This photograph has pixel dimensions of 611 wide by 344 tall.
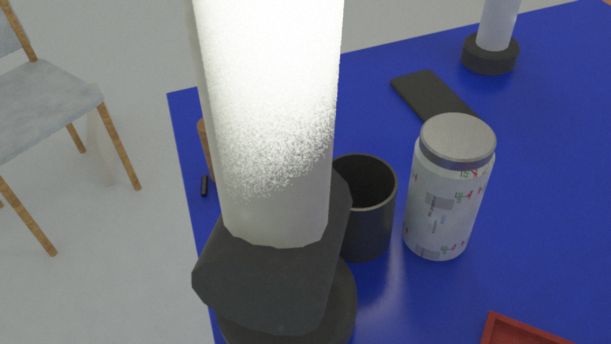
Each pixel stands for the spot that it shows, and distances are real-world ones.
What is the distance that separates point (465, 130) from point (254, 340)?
0.870 ft

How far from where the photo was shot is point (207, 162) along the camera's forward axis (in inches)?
22.80

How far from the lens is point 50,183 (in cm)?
193.1

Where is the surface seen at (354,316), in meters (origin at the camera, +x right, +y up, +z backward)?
(0.045, -0.133, -0.434)

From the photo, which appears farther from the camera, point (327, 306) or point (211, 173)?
point (211, 173)

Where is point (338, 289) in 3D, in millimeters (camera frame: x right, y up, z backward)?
(31, -111, -449)

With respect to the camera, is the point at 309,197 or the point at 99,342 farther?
the point at 99,342

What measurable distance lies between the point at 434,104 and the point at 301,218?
43.0 cm

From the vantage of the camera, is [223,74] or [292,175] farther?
[292,175]

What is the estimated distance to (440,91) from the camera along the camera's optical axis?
0.697 meters

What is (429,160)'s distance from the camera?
416mm

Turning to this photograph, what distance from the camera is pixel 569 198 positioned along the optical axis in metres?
0.556

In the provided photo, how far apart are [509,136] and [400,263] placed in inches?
10.18

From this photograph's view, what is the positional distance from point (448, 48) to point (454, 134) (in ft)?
1.384

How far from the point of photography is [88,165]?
1996mm

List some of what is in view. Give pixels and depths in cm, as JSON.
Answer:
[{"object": "phone", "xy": [429, 95], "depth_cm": 69.2}, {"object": "jar", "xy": [446, 184], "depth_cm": 41.6}]

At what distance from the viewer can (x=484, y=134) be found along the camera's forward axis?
1.368 ft

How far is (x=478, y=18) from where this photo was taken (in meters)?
2.675
